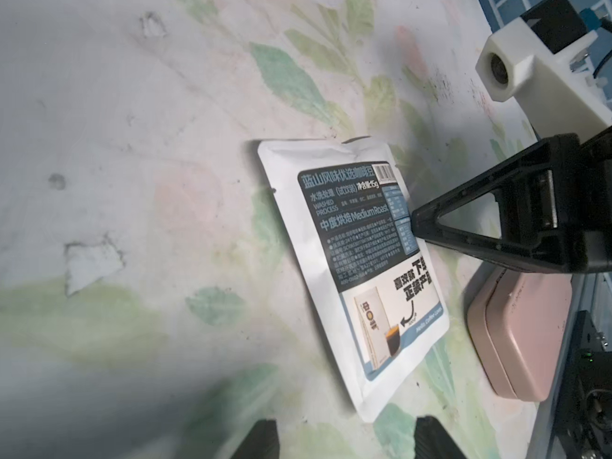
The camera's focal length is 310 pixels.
End effector frame, image vertical: up or down toward the bag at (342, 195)?
=> Up, in its own frame.
Tell me how much farther the gripper must advance to line up with the bag.
=> 9.0 cm along the approach axis.
In the left-right direction, how far is the bag from the fingers?
=> Around 0.2 cm to the left.
